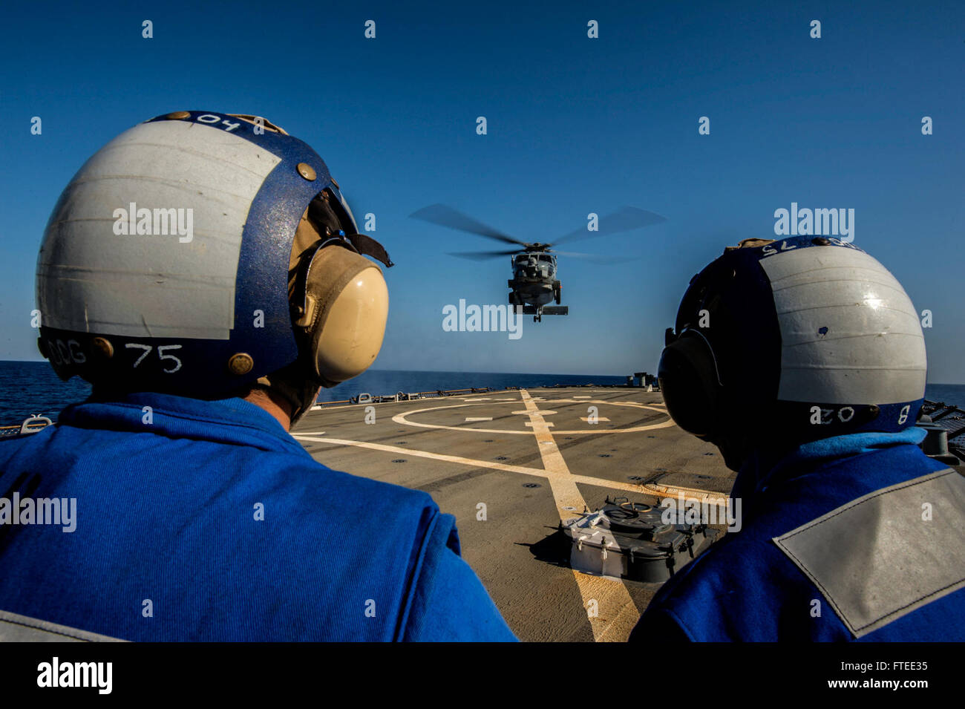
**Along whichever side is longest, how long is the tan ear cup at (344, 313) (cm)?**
10.7cm

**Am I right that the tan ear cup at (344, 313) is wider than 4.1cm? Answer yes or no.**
yes

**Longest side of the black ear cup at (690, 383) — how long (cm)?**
11.4cm

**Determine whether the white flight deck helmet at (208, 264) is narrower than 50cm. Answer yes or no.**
yes

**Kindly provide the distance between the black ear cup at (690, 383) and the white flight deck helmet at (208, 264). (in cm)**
48.0cm

